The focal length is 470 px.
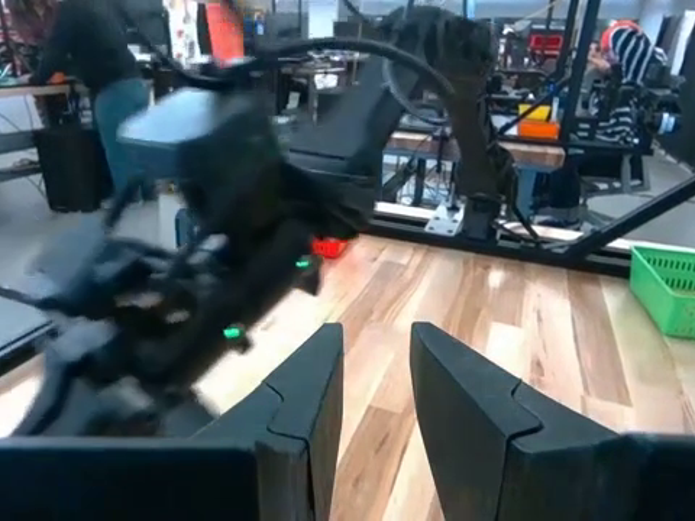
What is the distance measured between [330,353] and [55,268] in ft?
0.539

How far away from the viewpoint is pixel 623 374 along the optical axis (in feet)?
1.532

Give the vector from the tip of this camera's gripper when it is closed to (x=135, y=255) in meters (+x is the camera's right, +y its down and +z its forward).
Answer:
(-0.098, -0.022, 0.088)

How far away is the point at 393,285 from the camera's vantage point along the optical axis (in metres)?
0.623

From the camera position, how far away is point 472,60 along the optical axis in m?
0.433

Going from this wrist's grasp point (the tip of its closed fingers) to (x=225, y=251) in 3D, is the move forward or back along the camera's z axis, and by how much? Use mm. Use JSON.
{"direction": "forward", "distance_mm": 137}

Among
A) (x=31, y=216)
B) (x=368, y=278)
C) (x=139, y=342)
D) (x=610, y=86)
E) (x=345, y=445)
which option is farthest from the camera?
(x=31, y=216)

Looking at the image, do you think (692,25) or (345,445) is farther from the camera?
(692,25)

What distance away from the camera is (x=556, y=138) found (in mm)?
1761

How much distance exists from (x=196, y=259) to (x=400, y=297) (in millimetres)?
386

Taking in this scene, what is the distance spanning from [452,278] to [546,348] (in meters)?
0.175

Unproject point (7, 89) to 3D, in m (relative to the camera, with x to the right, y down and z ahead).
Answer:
(-2.144, -1.084, 2.900)

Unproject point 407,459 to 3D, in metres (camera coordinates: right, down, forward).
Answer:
(0.046, 0.151, 0.355)

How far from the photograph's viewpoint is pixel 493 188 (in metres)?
0.674

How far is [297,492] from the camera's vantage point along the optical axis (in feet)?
0.159

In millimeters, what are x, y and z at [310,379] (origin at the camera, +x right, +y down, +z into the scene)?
(-6, 19, 75)

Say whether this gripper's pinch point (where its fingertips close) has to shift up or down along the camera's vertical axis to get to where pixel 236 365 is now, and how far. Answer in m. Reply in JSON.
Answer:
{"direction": "down", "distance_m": 0.082}

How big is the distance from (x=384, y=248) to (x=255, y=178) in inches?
20.29

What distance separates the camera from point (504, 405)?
6.7cm

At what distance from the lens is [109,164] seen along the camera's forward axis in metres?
3.490

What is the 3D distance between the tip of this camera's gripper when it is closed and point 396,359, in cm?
37.3

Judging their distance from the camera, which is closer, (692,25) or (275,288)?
(275,288)

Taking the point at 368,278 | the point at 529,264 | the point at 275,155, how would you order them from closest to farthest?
the point at 275,155 → the point at 368,278 → the point at 529,264

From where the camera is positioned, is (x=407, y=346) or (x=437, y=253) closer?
(x=407, y=346)

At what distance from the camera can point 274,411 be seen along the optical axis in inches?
2.53

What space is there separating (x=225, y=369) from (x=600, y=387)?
1.171 ft

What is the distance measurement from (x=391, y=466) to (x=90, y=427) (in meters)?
0.222
